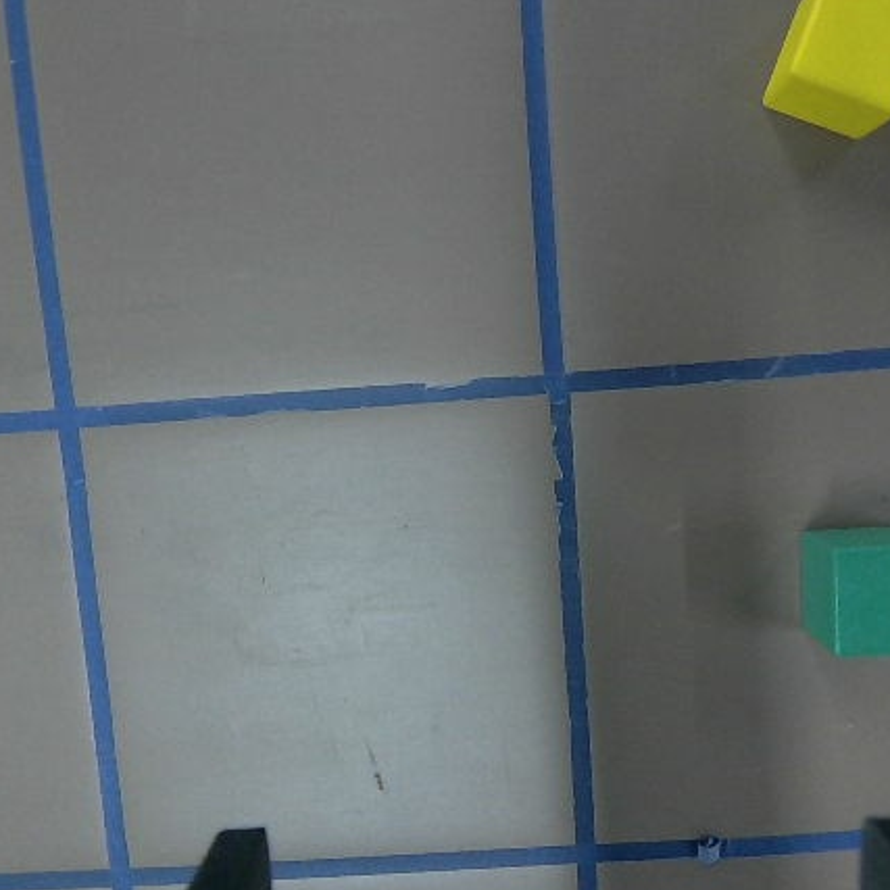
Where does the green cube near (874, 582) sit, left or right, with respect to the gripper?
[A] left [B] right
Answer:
[B]
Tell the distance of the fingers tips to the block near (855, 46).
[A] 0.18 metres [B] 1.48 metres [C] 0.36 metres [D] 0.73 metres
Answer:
[C]
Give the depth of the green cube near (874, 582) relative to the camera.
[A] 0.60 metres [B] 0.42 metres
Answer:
[B]
